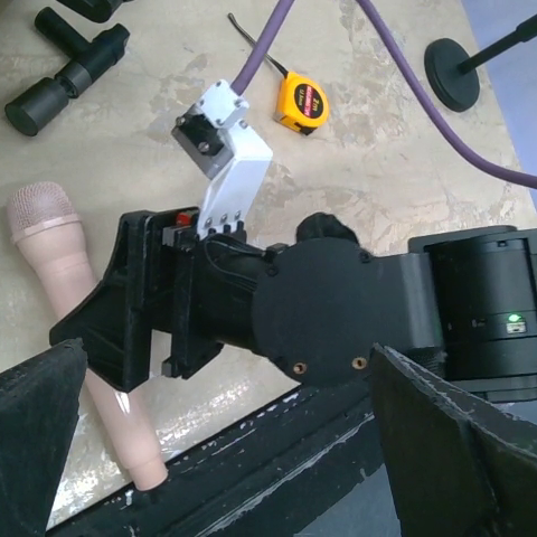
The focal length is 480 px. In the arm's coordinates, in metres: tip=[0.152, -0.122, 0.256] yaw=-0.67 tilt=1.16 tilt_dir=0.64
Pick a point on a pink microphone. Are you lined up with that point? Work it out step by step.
Pink microphone: pixel (43, 217)
Going straight down, the gripper lands at: (102, 369)
Error right in the image: about -0.033 m
Error up in the image: about 0.101 m
Image right, in the arm's axes = (cos(yaw), sin(yaw)) = (cos(-0.67), sin(-0.67)) = (0.784, -0.621)
Image up, in the arm's axes = (-sin(yaw), cos(yaw)) = (0.621, 0.784)
Move = error right * image right + error up * image up = -0.033 * (0.784, -0.621) + 0.101 * (0.621, 0.784) = (0.037, 0.100) m
Goal = tip + move = (0.152, -0.122) + (0.037, 0.100) = (0.189, -0.022) m
Length of the move = sqrt(0.037^2 + 0.100^2) = 0.107 m
Lined up (within 0.02 m)? 0.107 >= 0.02, so no
